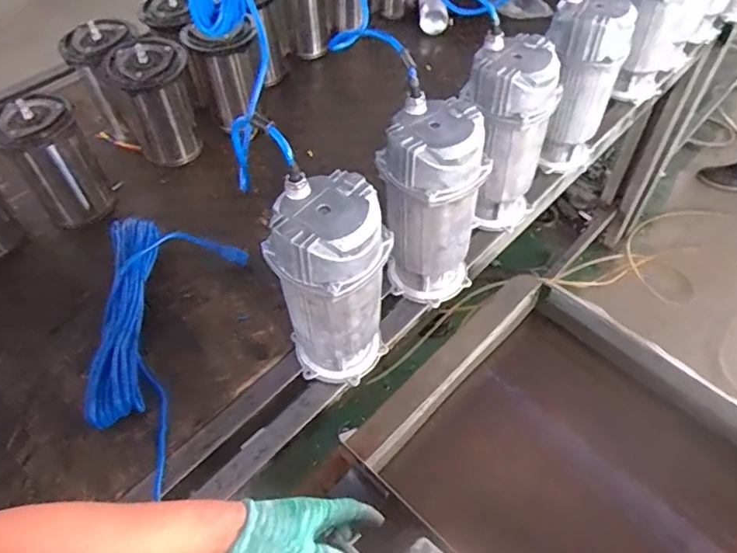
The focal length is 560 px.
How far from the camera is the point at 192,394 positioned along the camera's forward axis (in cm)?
80.8

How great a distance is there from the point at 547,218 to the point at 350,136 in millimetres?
1082

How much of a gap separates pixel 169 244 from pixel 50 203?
0.309 meters

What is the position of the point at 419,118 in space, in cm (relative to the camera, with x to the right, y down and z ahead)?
(6.5, -20.1, 70.9)

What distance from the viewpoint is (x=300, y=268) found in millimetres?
603

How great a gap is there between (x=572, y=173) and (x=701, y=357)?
2.662 ft

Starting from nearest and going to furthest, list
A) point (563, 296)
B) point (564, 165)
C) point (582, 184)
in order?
1. point (563, 296)
2. point (564, 165)
3. point (582, 184)

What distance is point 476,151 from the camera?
0.692 meters

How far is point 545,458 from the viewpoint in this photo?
89.4 centimetres

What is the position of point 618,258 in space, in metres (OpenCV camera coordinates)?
(0.889, -0.065, 1.982)

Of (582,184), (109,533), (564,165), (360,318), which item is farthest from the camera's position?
(582,184)

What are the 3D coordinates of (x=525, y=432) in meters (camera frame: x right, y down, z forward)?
(0.259, 0.257, 0.920)

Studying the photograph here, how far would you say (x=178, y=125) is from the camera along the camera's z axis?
42.42 inches

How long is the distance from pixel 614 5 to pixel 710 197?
1.676m

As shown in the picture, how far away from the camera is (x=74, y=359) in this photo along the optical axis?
2.731 ft

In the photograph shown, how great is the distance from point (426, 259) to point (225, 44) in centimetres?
58.2

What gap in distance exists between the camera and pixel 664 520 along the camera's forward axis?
79.3 cm

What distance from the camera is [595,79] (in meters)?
0.925

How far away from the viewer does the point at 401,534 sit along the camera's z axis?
0.690 m

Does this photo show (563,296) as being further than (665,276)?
No

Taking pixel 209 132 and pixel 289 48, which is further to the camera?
pixel 289 48

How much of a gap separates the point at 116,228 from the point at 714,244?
85.37 inches

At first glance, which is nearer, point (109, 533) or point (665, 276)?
point (109, 533)
